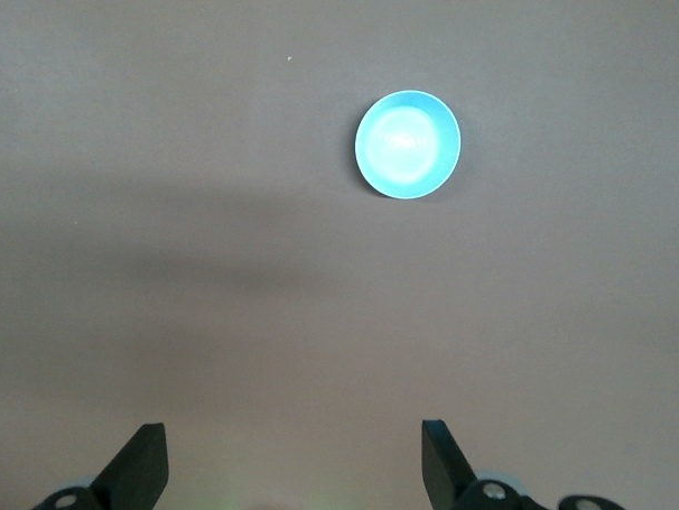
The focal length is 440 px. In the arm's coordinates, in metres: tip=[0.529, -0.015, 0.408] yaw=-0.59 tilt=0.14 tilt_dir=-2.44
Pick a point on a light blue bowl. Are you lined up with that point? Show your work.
Light blue bowl: pixel (408, 131)
Going straight down, the gripper lands at: (324, 236)
Gap right in the image: about 0.103 m
Gap up in the image: about 0.129 m
Image right, in the arm's axes = (cos(yaw), sin(yaw)) = (cos(-0.59), sin(-0.59)) = (0.831, -0.556)
Image up, in the arm's axes = (-sin(yaw), cos(yaw)) = (0.556, 0.831)
Move = gap right * image right + gap up * image up = 0.103 * (0.831, -0.556) + 0.129 * (0.556, 0.831) = (0.157, 0.050) m
Target = tip + move = (0.529, -0.015) + (0.157, 0.050) = (0.686, 0.035) m
Distance to move = sqrt(0.157^2 + 0.050^2) = 0.165 m
Lined up (within 0.02 m)? 0.165 >= 0.02, so no
